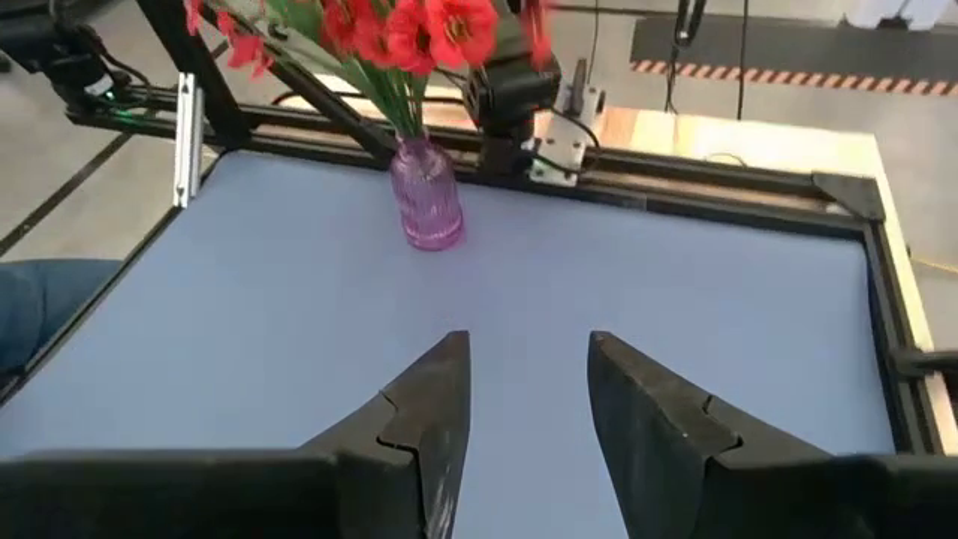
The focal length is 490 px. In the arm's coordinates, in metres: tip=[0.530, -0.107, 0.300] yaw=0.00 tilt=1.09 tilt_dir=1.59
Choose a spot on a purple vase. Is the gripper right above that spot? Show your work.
Purple vase: pixel (427, 198)
Going straight down, the gripper lands: below the image
Error right in the image ≈ -0.071 m
Error up in the image ≈ 0.288 m
Image right, in the arm's axes = (cos(yaw), sin(yaw)) = (cos(0.00), sin(0.00)) = (1.000, 0.000)
Image up, in the arm's axes = (-sin(yaw), cos(yaw)) = (0.000, 1.000)
Move = error right × image right + error up × image up = -0.071 × (1.000, 0.000) + 0.288 × (0.000, 1.000) = (-0.071, 0.288) m
New position = tip + move = (0.530, -0.107) + (-0.071, 0.288) = (0.459, 0.181) m
Distance to move = √((-0.071)² + 0.288²) = 0.297 m
Lined up (within 0.02 m)? 0.297 ≥ 0.02, so no
